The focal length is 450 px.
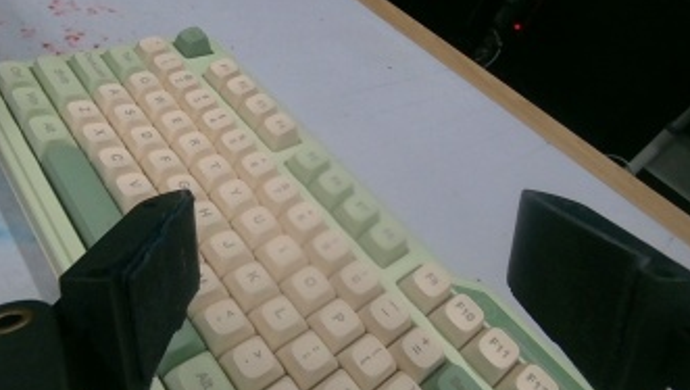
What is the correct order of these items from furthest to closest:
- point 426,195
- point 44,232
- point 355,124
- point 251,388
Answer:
point 355,124 > point 426,195 > point 44,232 > point 251,388

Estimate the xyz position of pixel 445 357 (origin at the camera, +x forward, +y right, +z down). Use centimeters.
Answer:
(18.3, 4.0, 6.5)

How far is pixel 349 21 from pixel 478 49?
5.015 ft

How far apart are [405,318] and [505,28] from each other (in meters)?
1.912

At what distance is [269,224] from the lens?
201 millimetres

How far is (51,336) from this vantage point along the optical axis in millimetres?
58

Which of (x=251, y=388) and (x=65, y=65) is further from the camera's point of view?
(x=65, y=65)

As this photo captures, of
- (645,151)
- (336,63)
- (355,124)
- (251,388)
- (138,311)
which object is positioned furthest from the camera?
(645,151)

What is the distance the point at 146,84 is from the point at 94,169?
0.065m

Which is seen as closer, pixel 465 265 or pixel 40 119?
pixel 40 119

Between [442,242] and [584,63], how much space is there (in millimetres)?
1610

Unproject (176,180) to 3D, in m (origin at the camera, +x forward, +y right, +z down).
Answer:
(0.202, -0.077, -0.007)

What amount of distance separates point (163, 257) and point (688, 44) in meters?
1.687

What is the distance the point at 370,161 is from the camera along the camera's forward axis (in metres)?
0.312

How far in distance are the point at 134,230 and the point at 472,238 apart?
24.4 centimetres

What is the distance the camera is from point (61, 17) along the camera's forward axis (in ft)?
1.036

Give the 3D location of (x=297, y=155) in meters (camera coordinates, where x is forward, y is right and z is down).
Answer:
(0.233, -0.025, -0.020)

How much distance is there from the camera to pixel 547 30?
1721 millimetres

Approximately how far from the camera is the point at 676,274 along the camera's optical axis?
6.9cm

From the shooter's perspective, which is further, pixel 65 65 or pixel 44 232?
pixel 65 65

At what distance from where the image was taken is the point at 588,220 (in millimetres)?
84

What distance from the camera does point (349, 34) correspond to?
445mm

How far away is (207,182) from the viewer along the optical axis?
0.690 feet
